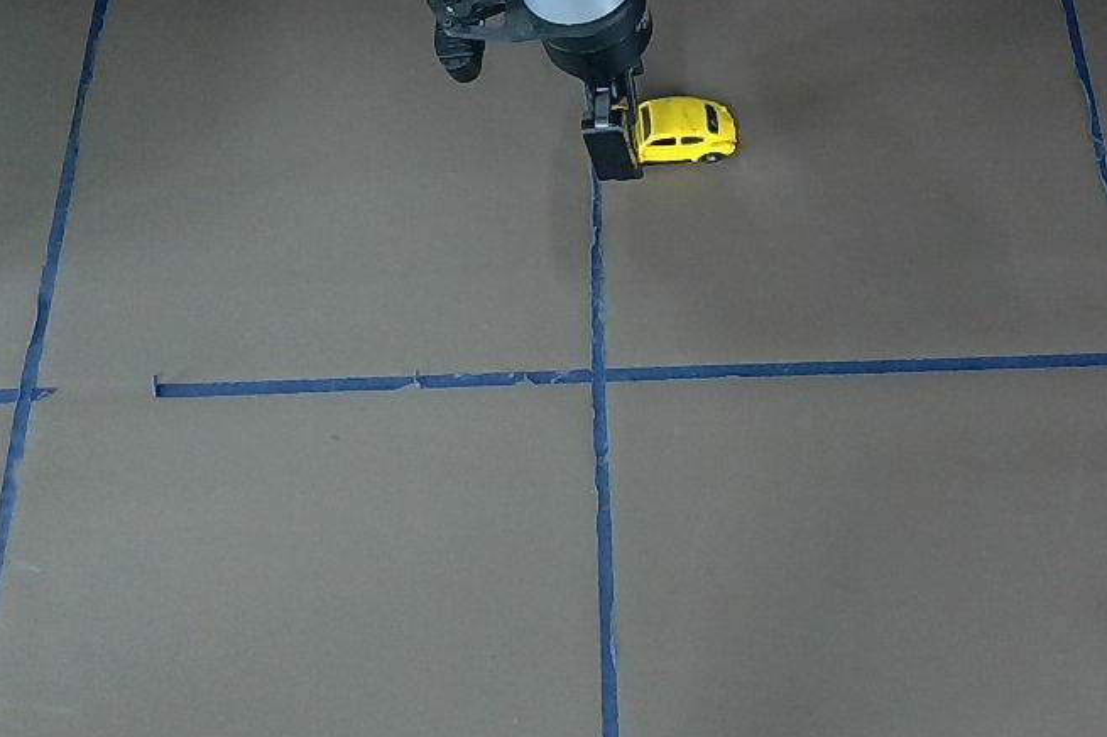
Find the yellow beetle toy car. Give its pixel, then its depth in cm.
(666, 129), 87.3 cm
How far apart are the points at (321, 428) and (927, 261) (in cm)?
45.6
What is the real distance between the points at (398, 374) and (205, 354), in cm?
13.7
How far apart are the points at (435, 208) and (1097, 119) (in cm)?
52.8
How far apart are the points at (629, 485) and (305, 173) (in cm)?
34.4
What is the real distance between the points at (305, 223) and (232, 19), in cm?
19.5
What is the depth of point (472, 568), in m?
0.775
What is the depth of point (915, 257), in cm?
88.4
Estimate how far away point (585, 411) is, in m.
0.821
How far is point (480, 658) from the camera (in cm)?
75.3
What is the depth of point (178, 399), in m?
0.814
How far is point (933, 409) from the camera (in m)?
0.835
